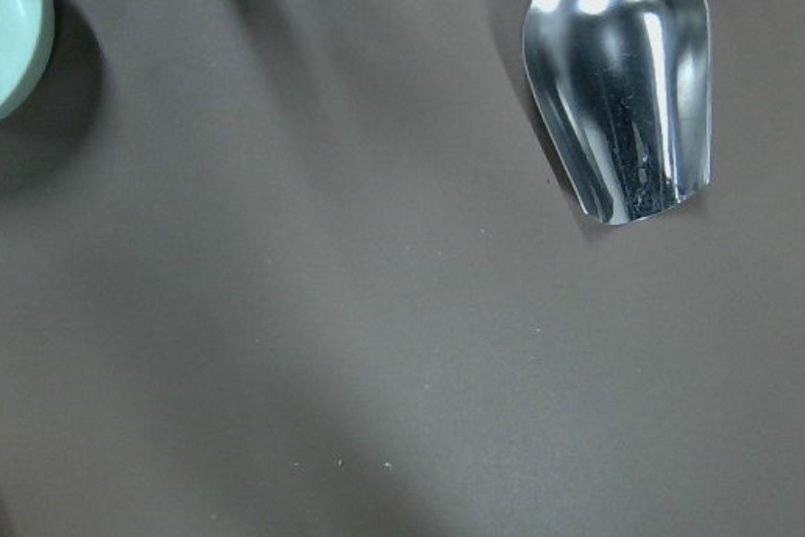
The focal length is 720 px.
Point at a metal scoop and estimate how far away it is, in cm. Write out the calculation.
Pixel: (617, 19)
Edge pixels: (523, 44), (709, 41)
Apparent size = √((709 - 523)² + (44 - 41)²) = 186 px
Real size ≈ 9.4 cm
Depth = focal length · real size / apparent size = 720 · 9.4 / 186 = 36.4 cm
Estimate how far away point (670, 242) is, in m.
0.403
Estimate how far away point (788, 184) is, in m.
0.403
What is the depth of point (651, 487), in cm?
40.6
